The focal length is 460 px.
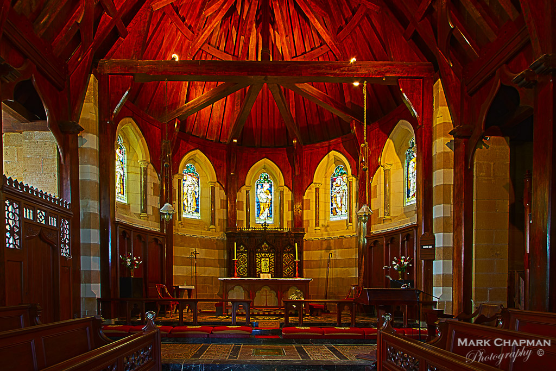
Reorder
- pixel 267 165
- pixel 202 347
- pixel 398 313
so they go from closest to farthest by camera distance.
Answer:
pixel 202 347, pixel 398 313, pixel 267 165

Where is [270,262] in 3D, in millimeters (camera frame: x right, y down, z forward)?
(-243, 2376, 14109)

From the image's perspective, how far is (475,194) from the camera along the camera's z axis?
27.2ft

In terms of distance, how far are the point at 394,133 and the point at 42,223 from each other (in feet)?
27.5

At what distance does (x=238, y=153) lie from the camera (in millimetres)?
15117

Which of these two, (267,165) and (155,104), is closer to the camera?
(155,104)

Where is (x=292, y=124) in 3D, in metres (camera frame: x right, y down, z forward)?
(0.42, -1.80, 13.44)

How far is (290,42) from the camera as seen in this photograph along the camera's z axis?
13.2 meters

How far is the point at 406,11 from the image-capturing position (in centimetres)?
853

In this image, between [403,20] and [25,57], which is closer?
[25,57]

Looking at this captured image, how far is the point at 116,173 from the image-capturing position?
1118 centimetres

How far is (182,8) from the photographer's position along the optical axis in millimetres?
10969

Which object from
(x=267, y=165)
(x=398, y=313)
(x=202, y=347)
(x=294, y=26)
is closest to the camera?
(x=202, y=347)

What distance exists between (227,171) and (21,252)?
8830mm

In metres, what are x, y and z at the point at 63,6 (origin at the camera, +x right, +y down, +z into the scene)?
(-3.42, -2.85, 7.30)

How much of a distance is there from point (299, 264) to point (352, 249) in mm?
1743

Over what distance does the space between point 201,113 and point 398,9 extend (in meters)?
7.05

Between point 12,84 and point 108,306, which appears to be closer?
point 12,84

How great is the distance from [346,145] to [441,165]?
5.22 meters

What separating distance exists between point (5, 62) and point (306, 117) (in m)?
10.1

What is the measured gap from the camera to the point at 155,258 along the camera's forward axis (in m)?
12.1

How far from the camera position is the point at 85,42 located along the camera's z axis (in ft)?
26.7

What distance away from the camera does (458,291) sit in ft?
26.2
